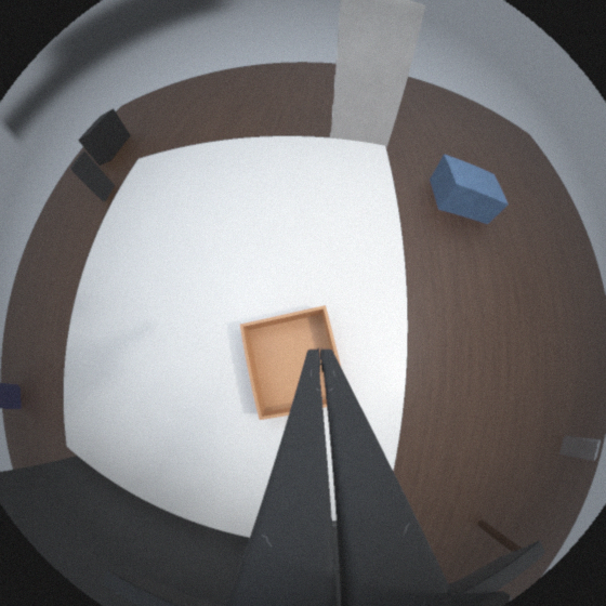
camera proximity the spot at x=354, y=350 vs the spot at x=440, y=133:
spot at x=354, y=350
3D distance between the tray located at x=284, y=356 and the spot at x=208, y=337 (millimetres):
167
camera depth of the tray located at x=284, y=356 (millimetres):
430
distance camera to the spot at x=218, y=487 (millimetres):
354
the spot at x=286, y=347 camera range (millimetres):
434
the spot at x=75, y=390 / the spot at x=286, y=347 distance (millimetres):
693
